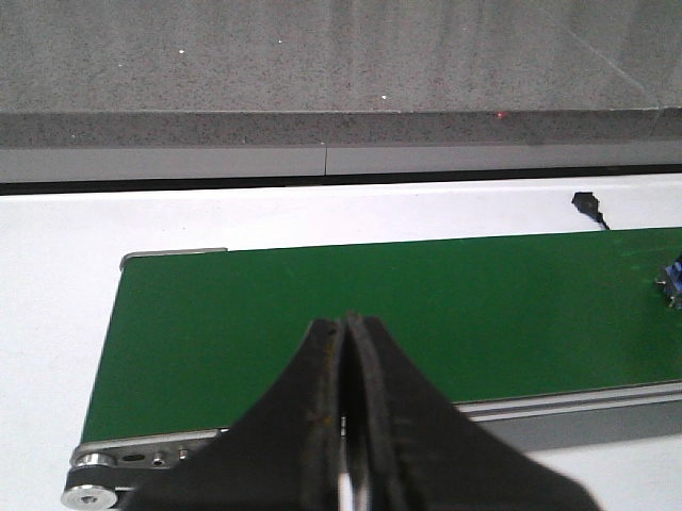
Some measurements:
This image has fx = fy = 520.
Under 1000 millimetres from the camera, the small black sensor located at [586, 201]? Yes
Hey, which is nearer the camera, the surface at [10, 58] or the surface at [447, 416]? The surface at [447, 416]
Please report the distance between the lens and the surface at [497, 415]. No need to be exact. 330 millimetres
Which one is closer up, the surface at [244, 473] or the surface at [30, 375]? The surface at [244, 473]
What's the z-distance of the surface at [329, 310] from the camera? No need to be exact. 373 millimetres
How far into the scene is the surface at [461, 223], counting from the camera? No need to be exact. 567 millimetres
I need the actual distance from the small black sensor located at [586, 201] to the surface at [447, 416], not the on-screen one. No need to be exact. 581 millimetres
